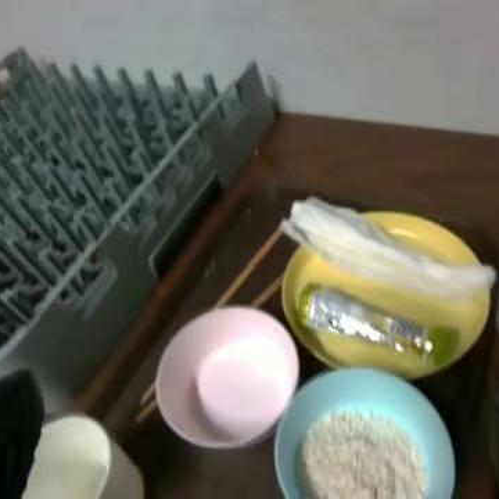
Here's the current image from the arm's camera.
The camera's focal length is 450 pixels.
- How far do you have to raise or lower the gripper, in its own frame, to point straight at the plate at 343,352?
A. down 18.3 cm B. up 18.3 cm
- A.
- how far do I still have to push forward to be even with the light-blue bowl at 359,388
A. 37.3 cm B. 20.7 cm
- B.
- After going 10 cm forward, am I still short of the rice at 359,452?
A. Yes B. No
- A.
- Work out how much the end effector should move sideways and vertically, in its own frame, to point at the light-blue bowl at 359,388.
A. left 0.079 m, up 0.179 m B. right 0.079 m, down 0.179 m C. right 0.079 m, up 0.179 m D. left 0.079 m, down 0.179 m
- B.
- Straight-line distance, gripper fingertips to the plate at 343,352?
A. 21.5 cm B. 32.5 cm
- B.
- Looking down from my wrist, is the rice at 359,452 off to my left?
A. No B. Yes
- A.
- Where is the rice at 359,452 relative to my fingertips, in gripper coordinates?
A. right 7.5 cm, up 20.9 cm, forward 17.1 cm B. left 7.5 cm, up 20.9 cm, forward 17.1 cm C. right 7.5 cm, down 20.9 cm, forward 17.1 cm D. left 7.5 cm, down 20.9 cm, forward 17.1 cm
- C.
